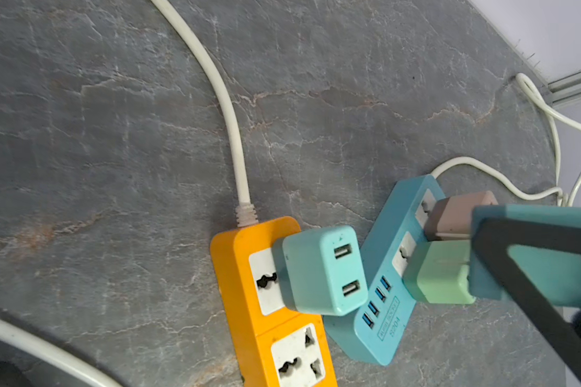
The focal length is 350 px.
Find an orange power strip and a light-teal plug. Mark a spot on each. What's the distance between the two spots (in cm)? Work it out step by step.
Orange power strip: pixel (279, 337), depth ≈ 20.4 cm
Light-teal plug: pixel (317, 257), depth ≈ 17.1 cm
Difference across the image ≈ 4.9 cm
Depth difference = 20.4 − 17.1 = 3.3 cm
Distance = √(difference across the image² + depth difference²) = √(4.9² + 3.3²) = 5.9 cm
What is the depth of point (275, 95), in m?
0.258
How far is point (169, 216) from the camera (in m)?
0.205
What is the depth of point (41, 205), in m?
0.170
